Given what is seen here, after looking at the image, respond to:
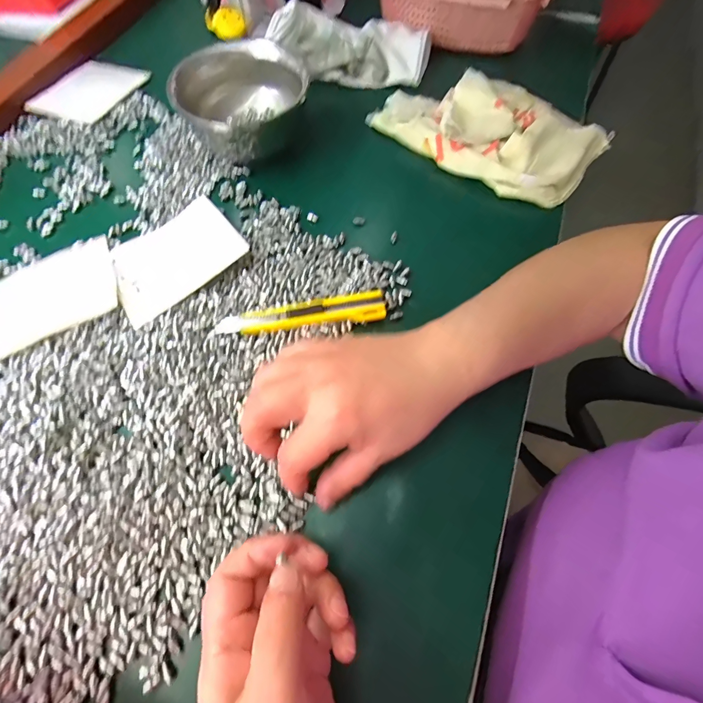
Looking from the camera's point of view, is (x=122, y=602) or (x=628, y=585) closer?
(x=628, y=585)

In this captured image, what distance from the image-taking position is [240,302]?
1.018 ft

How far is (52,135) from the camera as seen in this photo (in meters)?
0.397

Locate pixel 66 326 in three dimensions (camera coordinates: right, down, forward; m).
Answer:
(-0.225, -0.020, 0.295)

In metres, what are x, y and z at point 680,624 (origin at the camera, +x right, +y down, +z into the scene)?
(0.155, 0.128, 0.175)

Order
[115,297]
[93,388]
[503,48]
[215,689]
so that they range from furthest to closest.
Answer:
[503,48]
[115,297]
[93,388]
[215,689]

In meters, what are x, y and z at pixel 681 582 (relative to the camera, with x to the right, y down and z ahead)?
(0.159, 0.111, 0.180)

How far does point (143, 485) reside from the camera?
24.4 cm

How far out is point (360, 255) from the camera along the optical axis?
32.9 centimetres

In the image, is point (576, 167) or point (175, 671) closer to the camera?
point (175, 671)

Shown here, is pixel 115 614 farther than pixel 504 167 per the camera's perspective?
No

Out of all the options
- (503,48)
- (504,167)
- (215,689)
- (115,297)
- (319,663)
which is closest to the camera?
(215,689)

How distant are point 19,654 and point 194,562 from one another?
4.01 inches

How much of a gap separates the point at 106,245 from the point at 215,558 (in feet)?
0.919

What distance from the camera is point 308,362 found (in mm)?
216

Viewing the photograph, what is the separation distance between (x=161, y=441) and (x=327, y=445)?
135 millimetres

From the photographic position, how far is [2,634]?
21.6 cm

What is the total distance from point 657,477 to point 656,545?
1.33 inches

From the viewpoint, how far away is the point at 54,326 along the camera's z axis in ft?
0.977

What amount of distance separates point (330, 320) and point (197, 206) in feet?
0.565

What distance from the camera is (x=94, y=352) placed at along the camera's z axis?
285 millimetres

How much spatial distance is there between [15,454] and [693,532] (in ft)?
1.304

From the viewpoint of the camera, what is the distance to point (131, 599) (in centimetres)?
22.2
